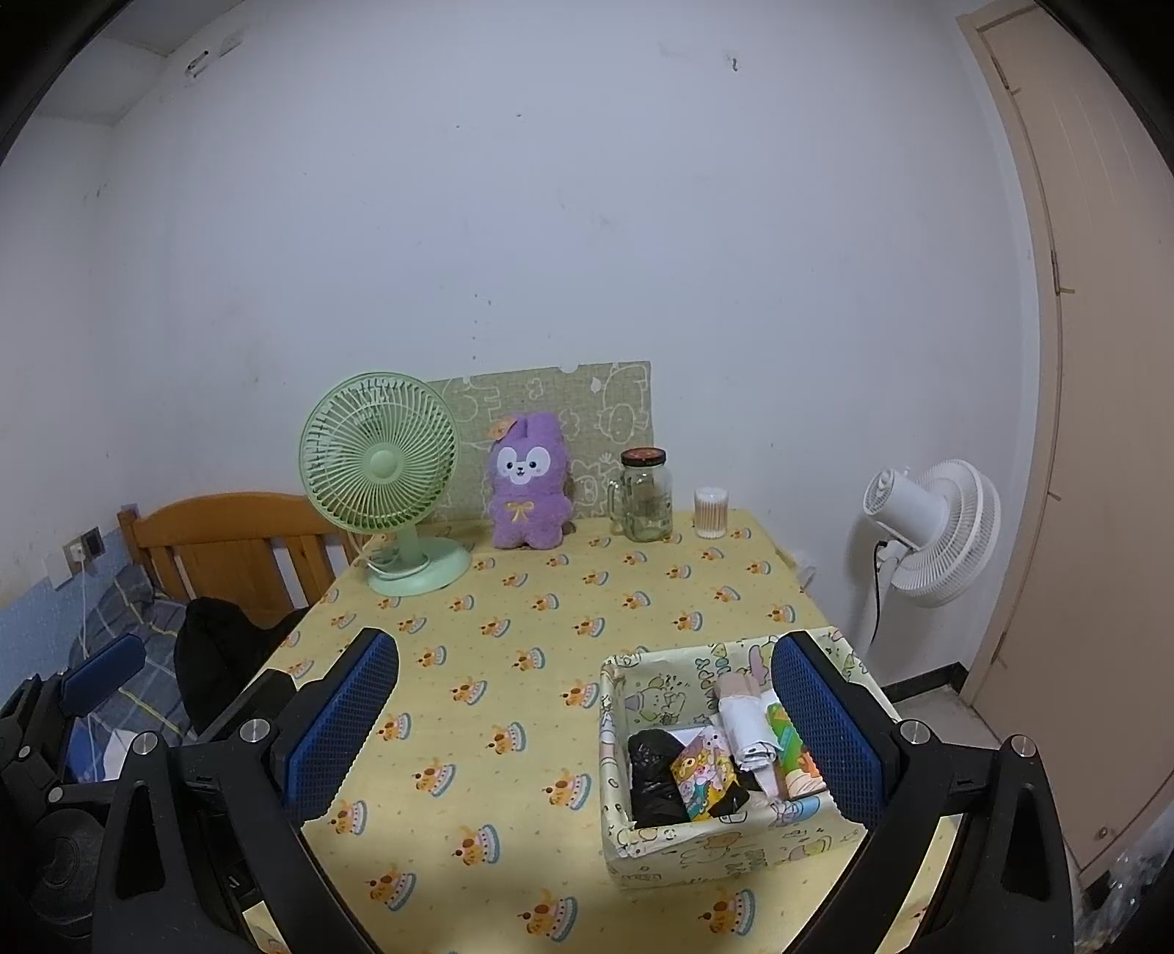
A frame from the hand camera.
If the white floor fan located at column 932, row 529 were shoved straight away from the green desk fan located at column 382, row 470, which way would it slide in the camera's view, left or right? right
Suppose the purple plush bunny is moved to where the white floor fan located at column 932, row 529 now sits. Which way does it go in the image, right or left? right
